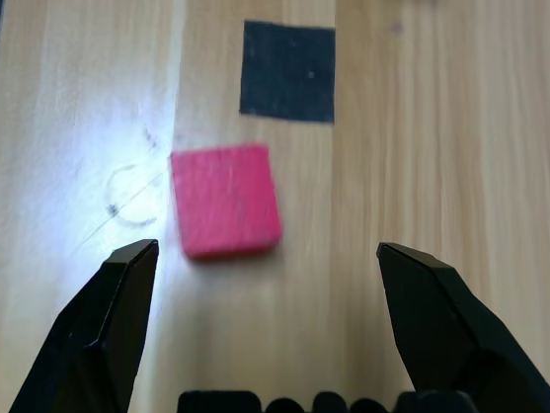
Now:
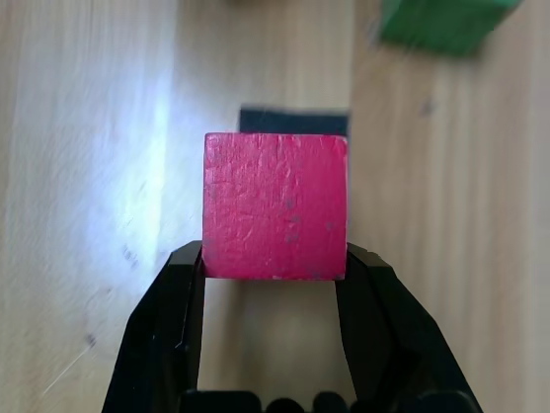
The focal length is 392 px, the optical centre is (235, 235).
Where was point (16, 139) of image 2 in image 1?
[46, 41]
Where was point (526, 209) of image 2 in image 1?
[479, 107]
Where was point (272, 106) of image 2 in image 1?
[271, 21]
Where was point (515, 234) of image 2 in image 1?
[472, 126]
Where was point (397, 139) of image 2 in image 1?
[374, 50]
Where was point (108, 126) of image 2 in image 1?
[130, 33]
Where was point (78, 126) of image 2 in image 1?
[103, 32]
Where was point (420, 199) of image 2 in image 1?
[395, 96]
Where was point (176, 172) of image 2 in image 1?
[190, 71]
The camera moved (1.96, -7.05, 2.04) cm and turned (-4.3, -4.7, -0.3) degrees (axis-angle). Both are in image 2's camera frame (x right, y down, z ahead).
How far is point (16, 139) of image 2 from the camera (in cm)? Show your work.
Match in image 1: (46, 41)
Lens distortion: small
With the camera's turn undone = (46, 41) rotated by (4.3, 4.7, 0.3) degrees = (79, 10)
Disparity in y = 10 − 139 = -129 px
Pixels from centre = 10 − 235 = -225 px
Depth = (focal length × move down − pixels from centre × move ahead) / disparity = (392 × (-7.05) − (-225) × 2.04) / (-129) = (-2763.6 − (-459)) / (-129) = -2304.6 / (-129) = 17.9 cm
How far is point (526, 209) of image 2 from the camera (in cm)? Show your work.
Match in image 1: (479, 107)
Lens distortion: small
With the camera's turn undone = (479, 107) rotated by (4.3, 4.7, 0.3) degrees = (535, 66)
Disparity in y = 66 − 209 = -143 px
Pixels from centre = 66 − 235 = -169 px
Depth = (focal length × move down − pixels from centre × move ahead) / disparity = (392 × (-7.05) − (-169) × 2.04) / (-143) = (-2763.6 − (-344.76)) / (-143) = -2418.84 / (-143) = 16.9 cm
